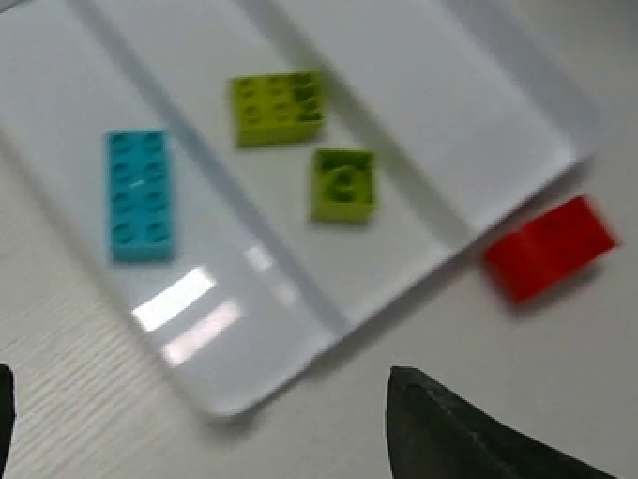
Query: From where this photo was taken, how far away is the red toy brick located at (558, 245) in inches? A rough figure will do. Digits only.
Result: 14
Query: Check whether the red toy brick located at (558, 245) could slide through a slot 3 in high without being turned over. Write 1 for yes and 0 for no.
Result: 1
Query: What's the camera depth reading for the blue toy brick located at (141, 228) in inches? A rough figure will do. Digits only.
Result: 14
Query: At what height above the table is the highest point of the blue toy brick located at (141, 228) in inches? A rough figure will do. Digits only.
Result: 1
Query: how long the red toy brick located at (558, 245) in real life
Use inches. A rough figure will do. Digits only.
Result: 2
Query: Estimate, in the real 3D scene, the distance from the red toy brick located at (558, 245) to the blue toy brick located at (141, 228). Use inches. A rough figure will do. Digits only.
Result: 8
